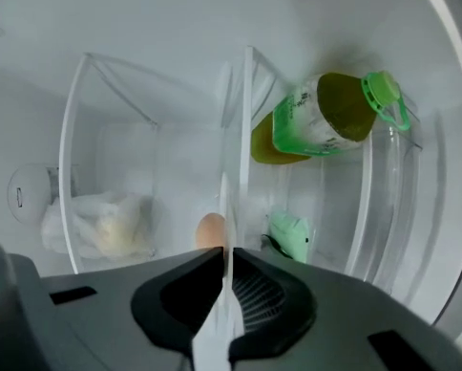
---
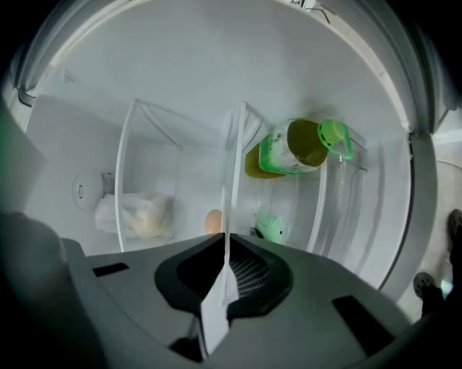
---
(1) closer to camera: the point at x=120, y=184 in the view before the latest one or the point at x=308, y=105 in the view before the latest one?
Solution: point at x=308, y=105 in the view before the latest one
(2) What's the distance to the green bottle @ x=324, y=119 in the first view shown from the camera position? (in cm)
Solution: 12.2
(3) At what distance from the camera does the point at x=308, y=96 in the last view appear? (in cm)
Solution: 11.1
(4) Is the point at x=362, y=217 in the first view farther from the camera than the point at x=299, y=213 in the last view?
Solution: No.
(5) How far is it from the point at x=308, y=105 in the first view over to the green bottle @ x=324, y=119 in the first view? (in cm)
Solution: 2.4
